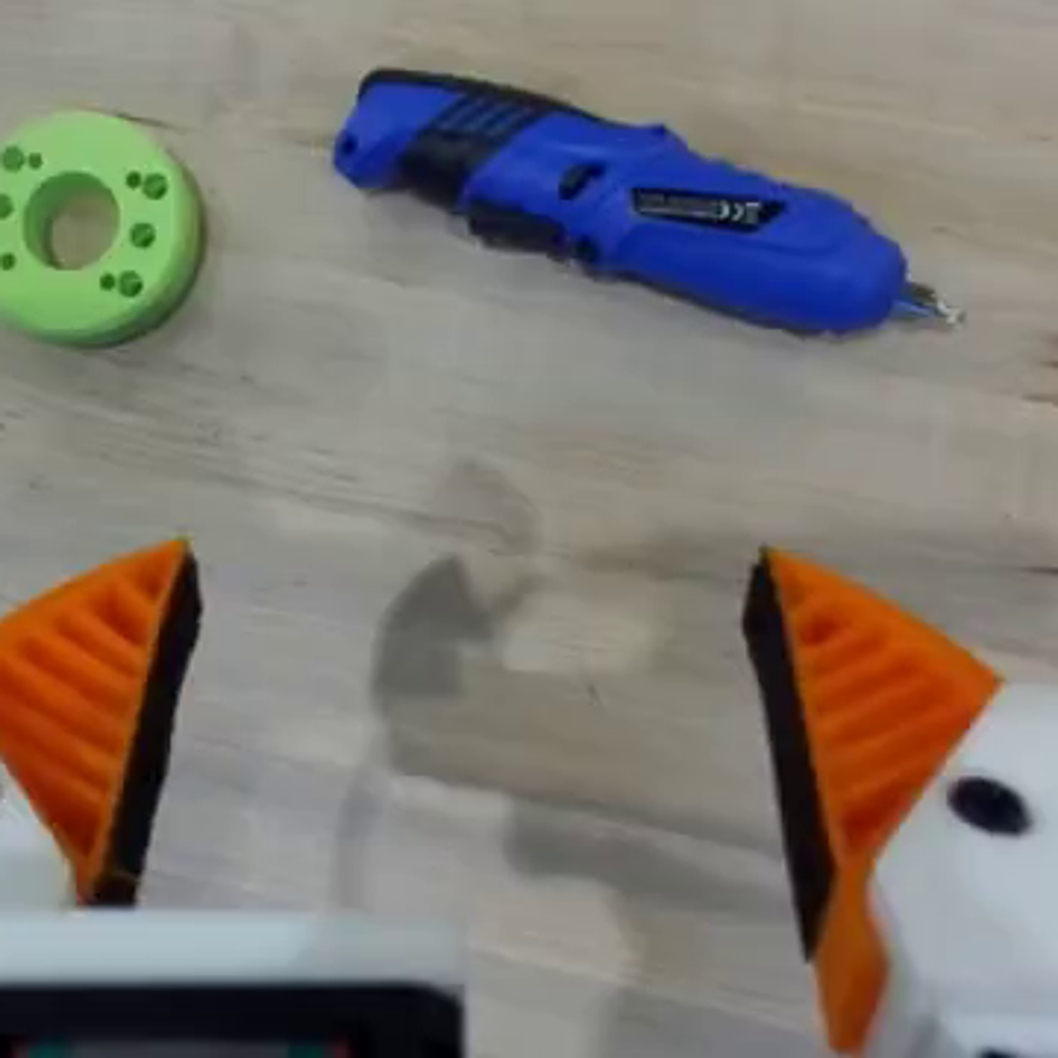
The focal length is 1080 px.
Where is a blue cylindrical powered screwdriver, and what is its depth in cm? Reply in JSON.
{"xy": [589, 189], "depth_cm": 37.0}
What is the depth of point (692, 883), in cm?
38.8
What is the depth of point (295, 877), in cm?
40.1
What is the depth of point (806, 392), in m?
0.395
